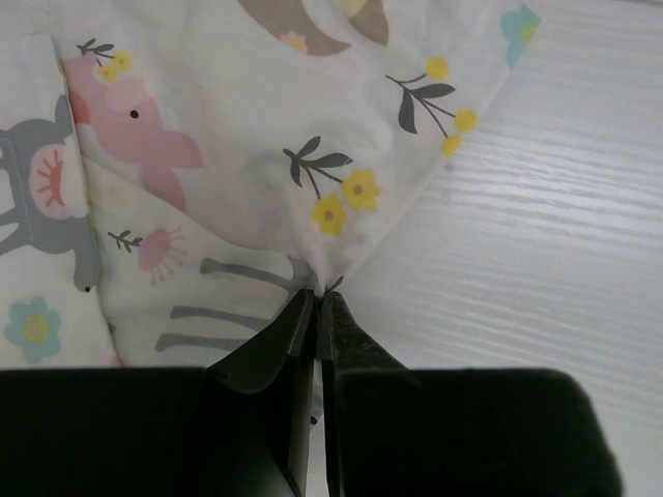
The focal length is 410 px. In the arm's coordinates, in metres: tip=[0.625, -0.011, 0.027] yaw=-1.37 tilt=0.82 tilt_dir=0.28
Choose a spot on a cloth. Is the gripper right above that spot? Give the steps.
Cloth: pixel (52, 318)
Where the gripper would land: (318, 298)
Offset right in the picture ≈ -0.104 m
Offset up in the picture ≈ -0.007 m
Picture right, in the arm's axes = (cos(yaw), sin(yaw)) = (cos(-1.37), sin(-1.37)) = (0.199, -0.980)
Picture up, in the arm's axes = (-sin(yaw), cos(yaw)) = (0.980, 0.199)
Move = offset right · picture right + offset up · picture up = -0.104 · (0.199, -0.980) + (-0.007) · (0.980, 0.199) = (-0.028, 0.101) m
Goal = tip + move = (0.625, -0.011) + (-0.028, 0.101) = (0.597, 0.090) m
Length of the move = √((-0.028)² + 0.101²) = 0.105 m
Lined up (within 0.02 m)? 0.105 ≥ 0.02, so no
